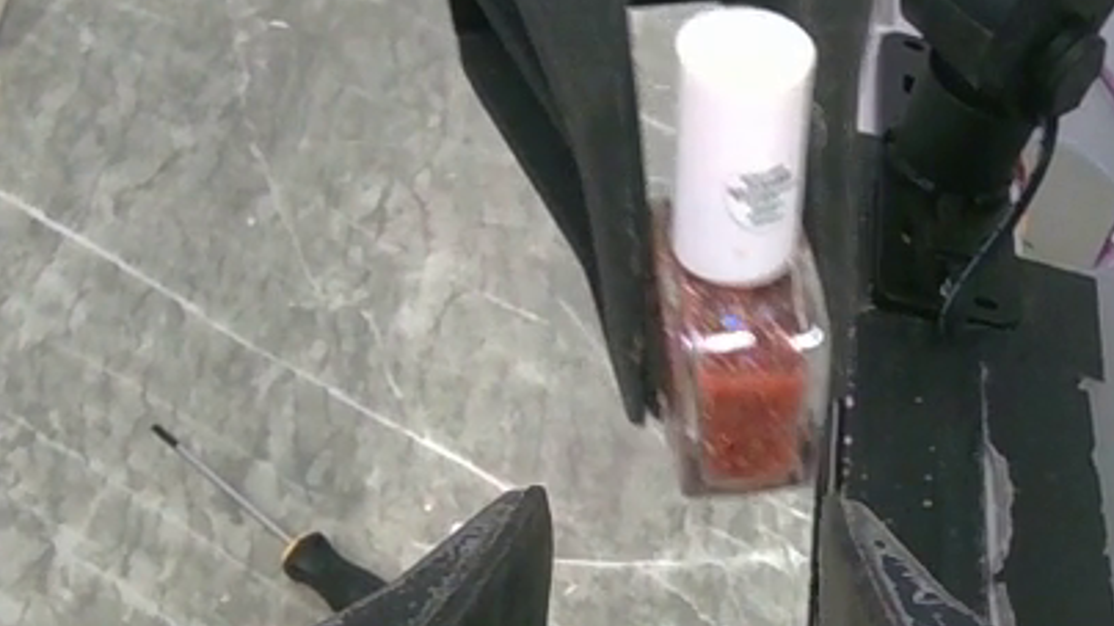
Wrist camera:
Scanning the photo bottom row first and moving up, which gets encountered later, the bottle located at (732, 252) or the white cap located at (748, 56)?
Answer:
the white cap
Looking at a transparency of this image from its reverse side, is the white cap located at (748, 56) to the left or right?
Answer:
left
